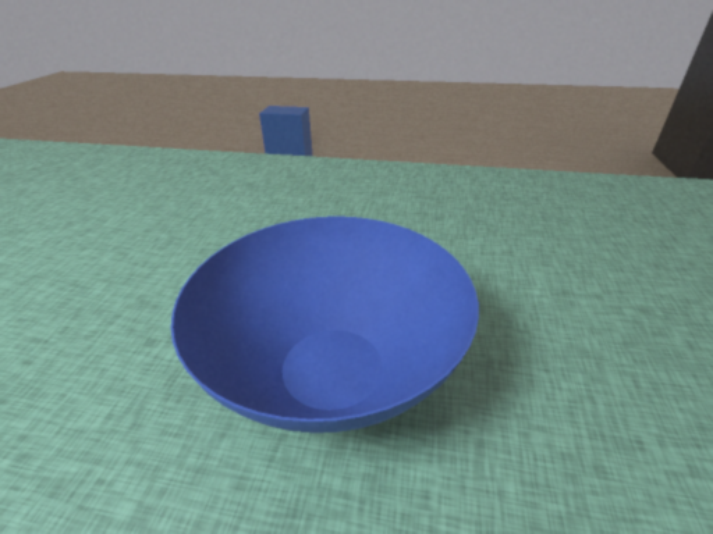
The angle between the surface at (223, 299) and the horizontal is 57 degrees.
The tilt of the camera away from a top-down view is 53 degrees.
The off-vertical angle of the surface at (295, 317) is 47 degrees.
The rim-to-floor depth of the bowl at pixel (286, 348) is 7.1 cm.
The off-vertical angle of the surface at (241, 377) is 43 degrees.
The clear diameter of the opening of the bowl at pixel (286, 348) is 17.6 cm.
